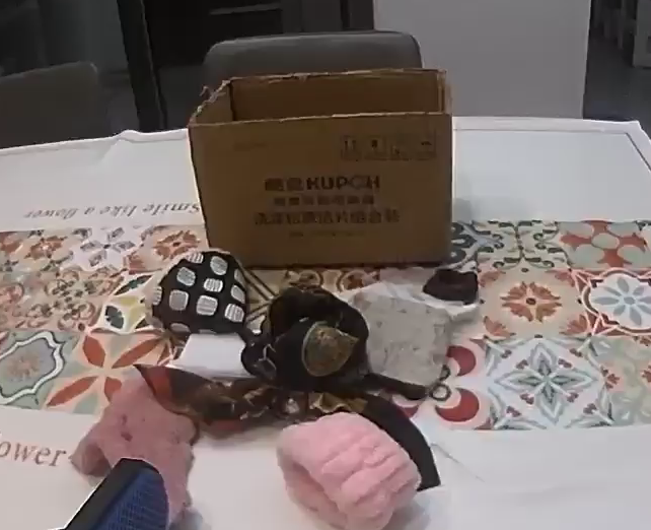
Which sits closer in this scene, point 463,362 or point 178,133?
point 463,362

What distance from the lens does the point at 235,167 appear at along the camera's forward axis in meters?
0.550

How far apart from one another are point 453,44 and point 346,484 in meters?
1.507

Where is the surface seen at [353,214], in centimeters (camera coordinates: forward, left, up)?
(56.2, -2.5, 4.5)

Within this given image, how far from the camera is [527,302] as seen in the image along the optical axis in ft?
1.730

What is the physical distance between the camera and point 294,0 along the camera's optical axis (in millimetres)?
1862

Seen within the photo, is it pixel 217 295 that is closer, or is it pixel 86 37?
pixel 217 295

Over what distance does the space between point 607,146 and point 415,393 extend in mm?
526

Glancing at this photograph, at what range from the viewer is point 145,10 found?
1.804 metres

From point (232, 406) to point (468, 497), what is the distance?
17.3 centimetres

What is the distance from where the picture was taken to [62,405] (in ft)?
1.584

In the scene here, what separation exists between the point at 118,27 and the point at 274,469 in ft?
5.961

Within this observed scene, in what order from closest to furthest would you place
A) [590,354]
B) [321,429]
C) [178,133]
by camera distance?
[321,429]
[590,354]
[178,133]

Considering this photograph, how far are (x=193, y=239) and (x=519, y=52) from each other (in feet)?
4.133

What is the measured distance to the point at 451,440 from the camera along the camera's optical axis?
16.31 inches

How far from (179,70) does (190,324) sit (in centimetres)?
349.5

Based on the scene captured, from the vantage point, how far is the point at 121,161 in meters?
0.897

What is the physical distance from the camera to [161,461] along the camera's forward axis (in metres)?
0.402

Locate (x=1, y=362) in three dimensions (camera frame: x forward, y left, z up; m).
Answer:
(0.537, 0.313, -0.089)

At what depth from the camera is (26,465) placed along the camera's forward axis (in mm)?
432

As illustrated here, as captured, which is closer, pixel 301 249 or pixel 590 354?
pixel 590 354

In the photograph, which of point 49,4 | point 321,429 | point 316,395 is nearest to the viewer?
point 321,429

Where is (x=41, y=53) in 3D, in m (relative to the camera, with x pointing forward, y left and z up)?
(1.915, 1.001, 0.718)
